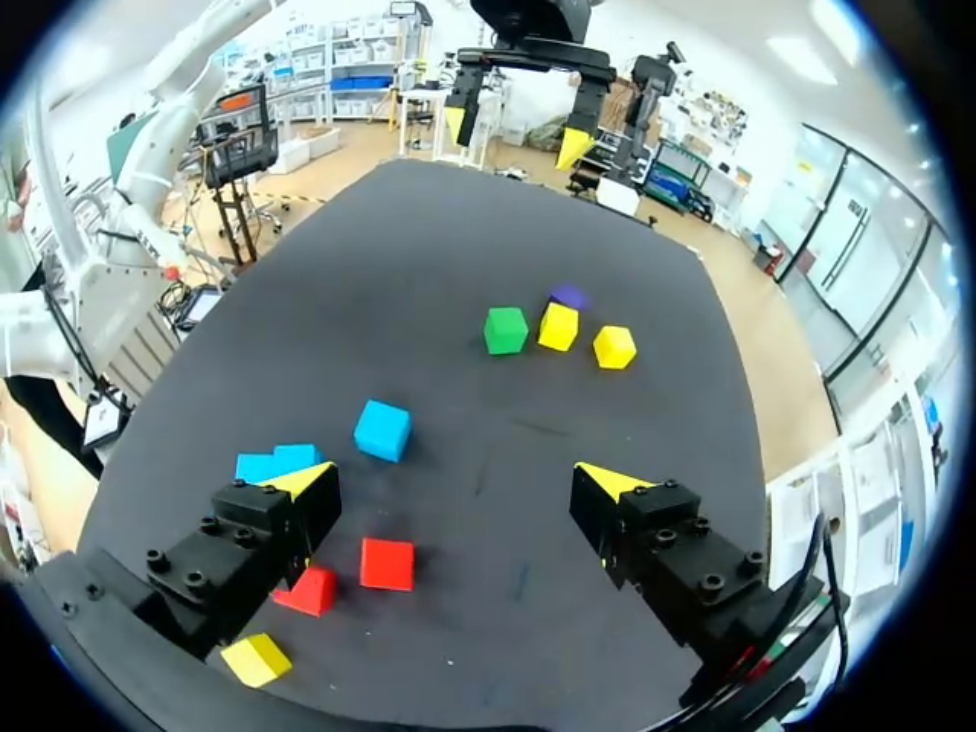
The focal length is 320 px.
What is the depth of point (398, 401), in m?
0.25
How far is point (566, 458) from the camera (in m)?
0.24
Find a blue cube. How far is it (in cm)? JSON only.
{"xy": [382, 433], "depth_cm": 20.3}
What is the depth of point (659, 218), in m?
2.56
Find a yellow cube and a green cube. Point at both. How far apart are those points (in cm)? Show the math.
Yellow cube: at (560, 321), depth ~ 29.4 cm
Green cube: at (507, 328), depth ~ 27.7 cm
Difference in the image plane ~ 5.4 cm
Depth difference = 29.4 - 27.7 = 1.7 cm
Distance = sqrt(difference in the image plane**2 + depth difference**2) = sqrt(5.4**2 + 1.7**2) = 5.7 cm
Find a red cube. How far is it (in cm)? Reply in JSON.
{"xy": [385, 568], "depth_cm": 15.0}
